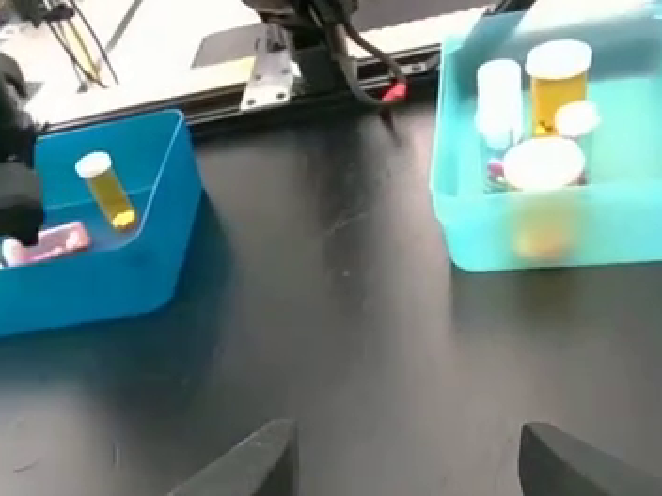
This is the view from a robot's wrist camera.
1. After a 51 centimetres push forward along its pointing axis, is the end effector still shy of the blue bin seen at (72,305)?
no
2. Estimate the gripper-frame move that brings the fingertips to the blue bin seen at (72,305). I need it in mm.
217 millimetres left; 71 millimetres down; 324 millimetres forward
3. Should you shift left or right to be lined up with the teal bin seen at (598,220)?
right
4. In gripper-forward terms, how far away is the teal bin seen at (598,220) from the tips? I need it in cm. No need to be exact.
about 27 centimetres
